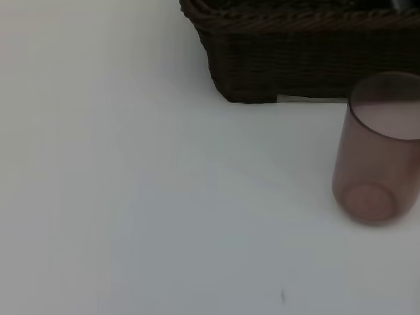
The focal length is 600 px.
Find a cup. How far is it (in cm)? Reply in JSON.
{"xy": [392, 145], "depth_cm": 36.9}
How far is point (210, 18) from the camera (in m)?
0.44
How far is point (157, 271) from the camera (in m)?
0.41
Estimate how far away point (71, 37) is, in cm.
57.9
